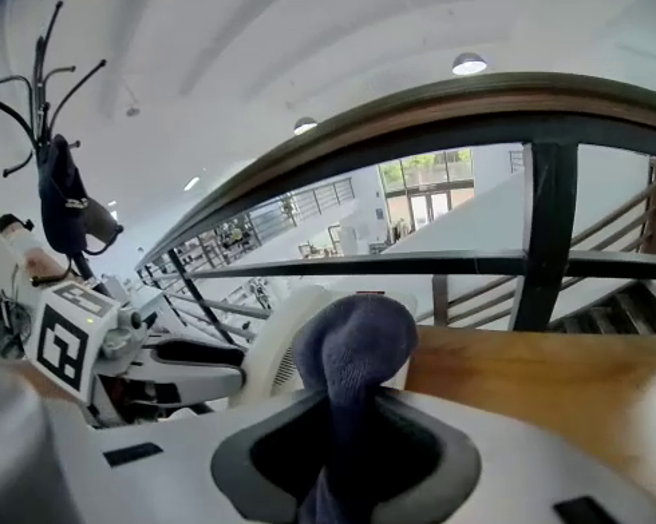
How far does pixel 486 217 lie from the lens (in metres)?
1.419

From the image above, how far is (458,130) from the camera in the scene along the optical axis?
0.578 ft

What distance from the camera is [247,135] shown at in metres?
5.347

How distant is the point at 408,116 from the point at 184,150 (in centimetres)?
638.2

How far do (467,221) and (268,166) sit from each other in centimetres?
179.0

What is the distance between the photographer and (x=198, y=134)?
4389 millimetres

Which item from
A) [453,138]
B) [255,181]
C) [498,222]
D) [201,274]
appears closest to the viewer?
[453,138]

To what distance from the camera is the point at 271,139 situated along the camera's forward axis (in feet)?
19.543

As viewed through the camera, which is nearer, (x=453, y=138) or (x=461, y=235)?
(x=453, y=138)

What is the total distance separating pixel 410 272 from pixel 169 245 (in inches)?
41.42

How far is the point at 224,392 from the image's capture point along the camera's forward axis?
5.80 inches

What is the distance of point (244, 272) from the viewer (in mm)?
643

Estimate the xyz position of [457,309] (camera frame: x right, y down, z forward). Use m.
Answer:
(1.416, 0.498, 1.922)

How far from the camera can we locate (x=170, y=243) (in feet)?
2.729

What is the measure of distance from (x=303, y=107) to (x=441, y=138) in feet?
22.759

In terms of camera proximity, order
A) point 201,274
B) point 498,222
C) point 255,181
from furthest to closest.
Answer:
point 498,222
point 201,274
point 255,181

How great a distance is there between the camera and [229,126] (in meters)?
4.742

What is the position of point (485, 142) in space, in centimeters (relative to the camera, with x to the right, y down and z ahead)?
(16.7, -13.8, 17.2)

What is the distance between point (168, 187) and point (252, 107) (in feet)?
10.602

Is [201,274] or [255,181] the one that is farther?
[201,274]

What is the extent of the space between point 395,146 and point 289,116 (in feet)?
22.522

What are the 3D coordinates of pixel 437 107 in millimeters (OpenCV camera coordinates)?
(108, -166, 171)
